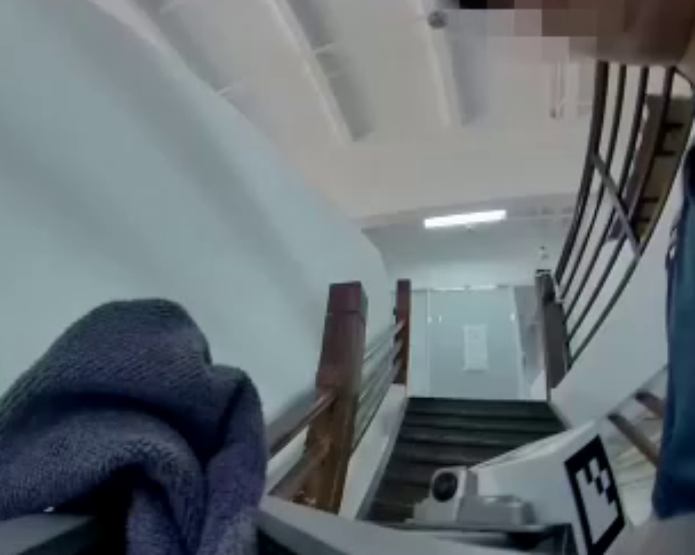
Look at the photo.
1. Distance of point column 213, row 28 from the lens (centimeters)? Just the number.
317.0
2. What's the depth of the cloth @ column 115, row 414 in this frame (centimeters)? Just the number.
7.1
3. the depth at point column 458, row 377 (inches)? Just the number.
192.0
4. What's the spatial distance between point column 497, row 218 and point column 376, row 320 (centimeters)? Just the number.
349.8
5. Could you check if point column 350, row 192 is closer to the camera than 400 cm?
No
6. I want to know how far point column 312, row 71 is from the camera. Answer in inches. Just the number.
151.4
